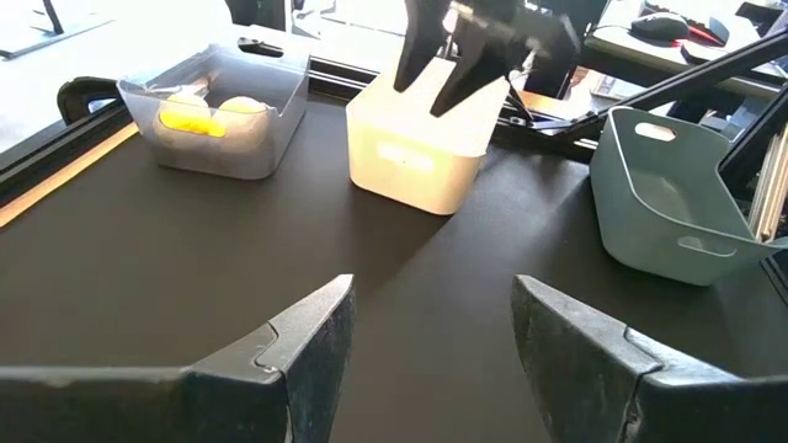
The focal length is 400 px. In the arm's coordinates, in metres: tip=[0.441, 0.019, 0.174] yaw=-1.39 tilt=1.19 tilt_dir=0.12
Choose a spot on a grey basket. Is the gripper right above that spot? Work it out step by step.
Grey basket: pixel (677, 234)
Where the gripper would land: below the image
Error right in the image ≈ 0.247 m
Error up in the image ≈ 0.177 m
Image right, in the arm's axes = (cos(yaw), sin(yaw)) = (cos(-1.39), sin(-1.39)) = (0.180, -0.984)
Image up, in the arm's axes = (-sin(yaw), cos(yaw)) = (0.984, 0.180)
Move = error right × image right + error up × image up = 0.247 × (0.180, -0.984) + 0.177 × (0.984, 0.180) = (0.219, -0.211) m
New position = tip + move = (0.441, 0.019) + (0.219, -0.211) = (0.660, -0.192) m
Length of the move = √(0.219² + (-0.211)²) = 0.304 m
Lined up (within 0.02 m)? 0.304 ≥ 0.02, so no
